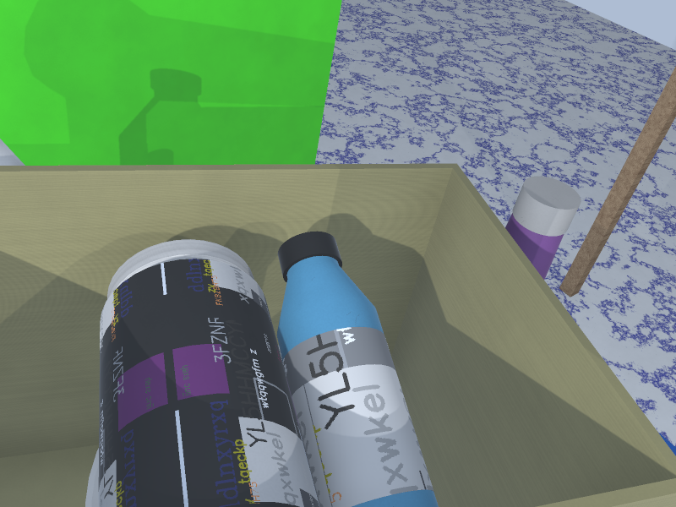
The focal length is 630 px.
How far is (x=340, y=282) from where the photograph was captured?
0.934 feet

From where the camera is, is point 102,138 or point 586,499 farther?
point 102,138

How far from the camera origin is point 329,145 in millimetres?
2600

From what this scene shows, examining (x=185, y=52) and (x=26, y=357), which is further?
(x=185, y=52)

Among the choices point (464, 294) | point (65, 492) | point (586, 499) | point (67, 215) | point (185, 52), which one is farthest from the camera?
point (185, 52)

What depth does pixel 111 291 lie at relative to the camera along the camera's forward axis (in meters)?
0.295

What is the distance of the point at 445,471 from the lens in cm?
37.3

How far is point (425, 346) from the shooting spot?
391mm

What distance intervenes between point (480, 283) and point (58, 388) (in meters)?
0.255

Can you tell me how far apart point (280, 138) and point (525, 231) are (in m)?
0.490

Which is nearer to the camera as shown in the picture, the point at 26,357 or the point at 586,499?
the point at 586,499

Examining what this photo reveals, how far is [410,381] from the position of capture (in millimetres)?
416

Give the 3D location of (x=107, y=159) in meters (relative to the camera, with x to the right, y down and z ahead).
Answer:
(-0.235, -0.096, 0.641)

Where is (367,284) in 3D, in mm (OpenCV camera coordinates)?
(19, 19, 390)

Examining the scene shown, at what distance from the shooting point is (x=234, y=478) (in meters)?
0.204

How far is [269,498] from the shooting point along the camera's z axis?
20.4 cm

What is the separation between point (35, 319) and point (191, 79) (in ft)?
1.229

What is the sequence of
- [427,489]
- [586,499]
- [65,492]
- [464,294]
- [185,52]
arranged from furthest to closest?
1. [185,52]
2. [65,492]
3. [464,294]
4. [427,489]
5. [586,499]

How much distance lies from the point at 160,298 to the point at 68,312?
0.345ft

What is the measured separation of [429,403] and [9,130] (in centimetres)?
44.3

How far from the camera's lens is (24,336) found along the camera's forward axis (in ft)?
1.125

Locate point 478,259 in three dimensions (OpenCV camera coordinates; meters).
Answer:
(0.073, 0.003, 0.326)

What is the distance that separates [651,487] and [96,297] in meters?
0.273
